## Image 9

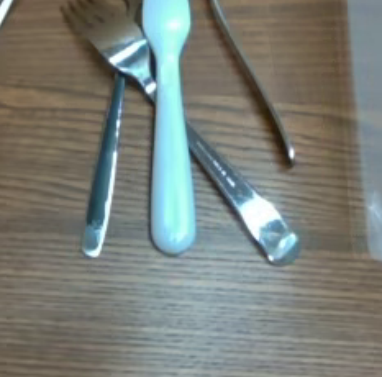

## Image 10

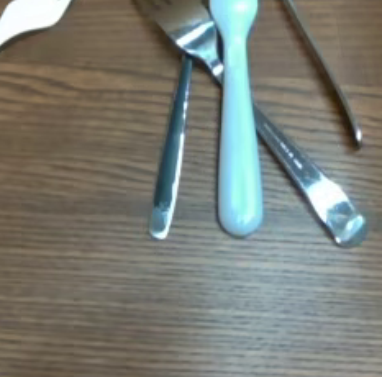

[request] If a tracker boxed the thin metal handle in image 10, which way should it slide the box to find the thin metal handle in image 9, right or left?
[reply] left
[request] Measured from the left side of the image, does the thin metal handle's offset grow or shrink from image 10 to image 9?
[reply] shrink
